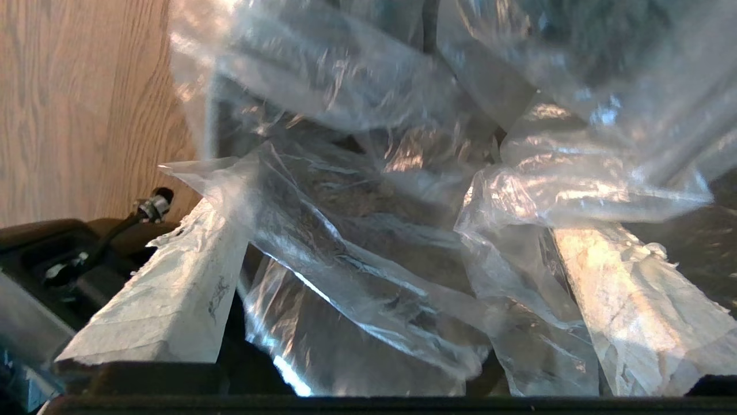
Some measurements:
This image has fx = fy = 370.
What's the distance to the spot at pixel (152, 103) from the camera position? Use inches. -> 20.8 inches.
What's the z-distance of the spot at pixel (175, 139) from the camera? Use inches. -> 21.2 inches.
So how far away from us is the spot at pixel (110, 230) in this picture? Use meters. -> 0.392 meters.
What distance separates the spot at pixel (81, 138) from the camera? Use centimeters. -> 60.8 centimeters.
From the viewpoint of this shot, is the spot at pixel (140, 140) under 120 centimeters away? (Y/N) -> Y.
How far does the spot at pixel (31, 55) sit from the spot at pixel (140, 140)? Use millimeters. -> 230 millimeters.
